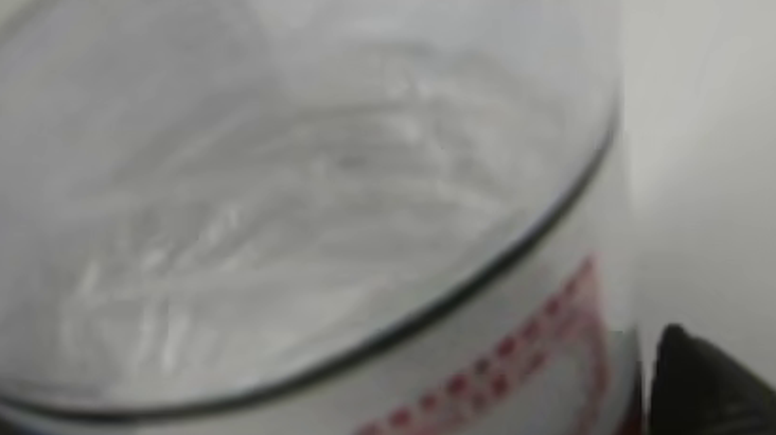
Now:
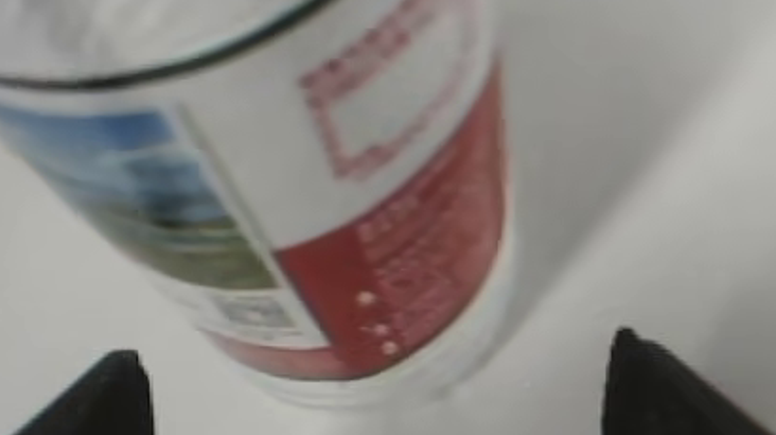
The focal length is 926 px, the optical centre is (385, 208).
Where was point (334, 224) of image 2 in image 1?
out of view
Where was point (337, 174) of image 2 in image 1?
out of view
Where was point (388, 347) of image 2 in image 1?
out of view
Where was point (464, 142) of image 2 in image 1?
out of view
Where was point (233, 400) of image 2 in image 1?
out of view
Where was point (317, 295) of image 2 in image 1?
out of view
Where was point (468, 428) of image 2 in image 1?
out of view
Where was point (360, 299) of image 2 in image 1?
out of view
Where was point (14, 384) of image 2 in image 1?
out of view
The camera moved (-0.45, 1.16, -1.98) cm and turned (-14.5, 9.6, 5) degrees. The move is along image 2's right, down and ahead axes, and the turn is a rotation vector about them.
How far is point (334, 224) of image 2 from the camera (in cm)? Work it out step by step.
Same point in image 1: out of view, so can't triangulate
Depth ≈ 11.0 cm
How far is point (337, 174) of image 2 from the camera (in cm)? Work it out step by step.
Same point in image 1: out of view, so can't triangulate
Depth ≈ 10.2 cm
